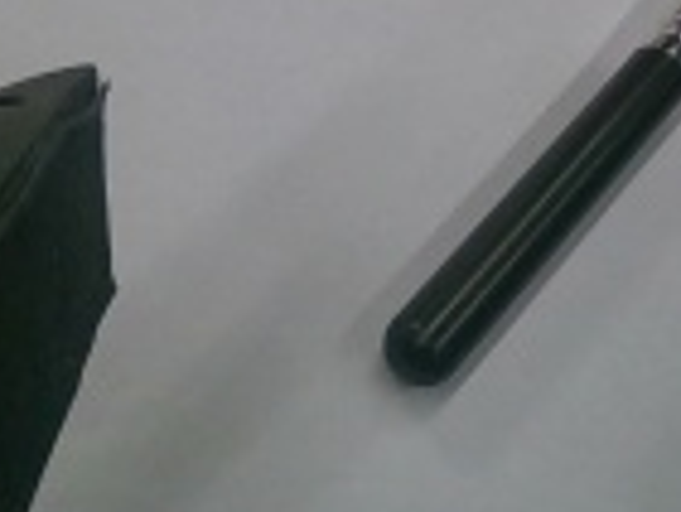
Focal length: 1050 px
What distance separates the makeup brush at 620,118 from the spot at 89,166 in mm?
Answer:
106 millimeters
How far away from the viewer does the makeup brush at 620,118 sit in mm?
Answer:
174 millimeters
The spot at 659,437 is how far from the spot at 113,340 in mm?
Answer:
83 millimeters
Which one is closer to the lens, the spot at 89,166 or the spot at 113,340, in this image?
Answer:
the spot at 89,166
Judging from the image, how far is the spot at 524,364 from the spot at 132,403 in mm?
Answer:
59 millimeters
